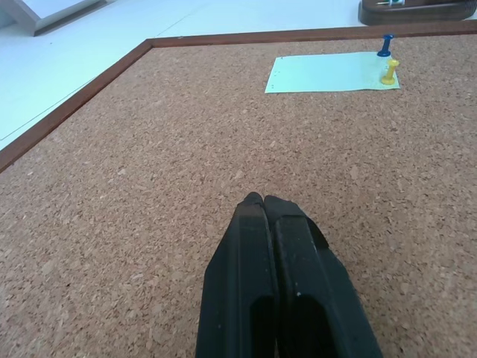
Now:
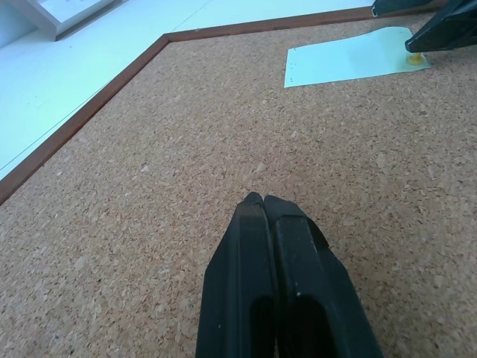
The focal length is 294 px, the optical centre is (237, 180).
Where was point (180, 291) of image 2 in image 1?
[154, 297]
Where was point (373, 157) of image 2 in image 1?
[347, 169]
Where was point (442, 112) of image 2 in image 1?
[411, 130]
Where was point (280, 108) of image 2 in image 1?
[260, 118]
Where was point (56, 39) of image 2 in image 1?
[35, 34]
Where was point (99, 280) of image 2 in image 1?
[68, 285]
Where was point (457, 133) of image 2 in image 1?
[423, 150]
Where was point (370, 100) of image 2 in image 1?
[345, 115]
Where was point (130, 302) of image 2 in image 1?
[100, 308]
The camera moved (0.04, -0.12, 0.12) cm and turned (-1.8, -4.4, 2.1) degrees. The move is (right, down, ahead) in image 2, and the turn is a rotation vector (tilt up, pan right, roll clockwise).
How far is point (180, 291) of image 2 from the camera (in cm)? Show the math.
Match in image 1: (154, 297)
Lens distortion: small
Without the rotation = (154, 297) rotated by (1.8, 4.4, -2.1) degrees = (183, 287)
Disparity in y = 287 - 291 = -4 px, too small to triangulate
Estimated depth ≈ 10.2 cm
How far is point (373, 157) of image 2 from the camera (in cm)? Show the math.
Match in image 1: (347, 169)
Lens distortion: small
Without the rotation = (347, 169) rotated by (1.8, 4.4, -2.1) degrees = (373, 155)
Disparity in y = 155 - 157 = -2 px, too small to triangulate
Estimated depth ≈ 12.1 cm
